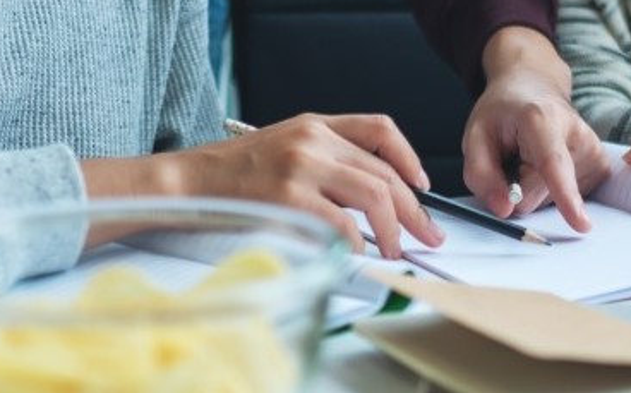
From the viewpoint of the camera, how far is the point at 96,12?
1194mm

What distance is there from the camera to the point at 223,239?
62 centimetres

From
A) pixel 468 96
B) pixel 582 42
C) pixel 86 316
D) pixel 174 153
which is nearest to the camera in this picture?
pixel 86 316

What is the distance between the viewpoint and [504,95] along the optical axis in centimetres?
107

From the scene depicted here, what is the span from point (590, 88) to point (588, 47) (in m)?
0.07

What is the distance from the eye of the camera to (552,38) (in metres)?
1.33

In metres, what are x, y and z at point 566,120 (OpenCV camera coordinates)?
(0.19, -0.06, 1.02)

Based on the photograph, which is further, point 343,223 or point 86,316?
point 343,223

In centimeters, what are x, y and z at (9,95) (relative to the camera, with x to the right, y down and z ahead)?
(-24, -8, 112)

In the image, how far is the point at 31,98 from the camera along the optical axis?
3.74 feet

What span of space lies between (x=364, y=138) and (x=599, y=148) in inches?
8.4

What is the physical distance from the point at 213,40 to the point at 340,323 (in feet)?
3.33

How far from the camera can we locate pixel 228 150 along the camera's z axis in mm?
912

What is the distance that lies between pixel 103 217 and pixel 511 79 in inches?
23.0

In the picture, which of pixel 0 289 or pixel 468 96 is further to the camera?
pixel 468 96

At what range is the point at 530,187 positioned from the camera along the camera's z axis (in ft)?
3.22

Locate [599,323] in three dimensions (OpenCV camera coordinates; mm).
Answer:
(129, 58, 623)

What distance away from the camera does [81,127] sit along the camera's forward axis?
3.84 feet

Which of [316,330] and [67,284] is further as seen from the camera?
[67,284]

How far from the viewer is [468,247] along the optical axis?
88cm

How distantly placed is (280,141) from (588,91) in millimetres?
516

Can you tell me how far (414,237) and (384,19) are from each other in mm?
940

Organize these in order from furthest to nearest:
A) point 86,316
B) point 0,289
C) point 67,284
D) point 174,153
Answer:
1. point 174,153
2. point 67,284
3. point 0,289
4. point 86,316
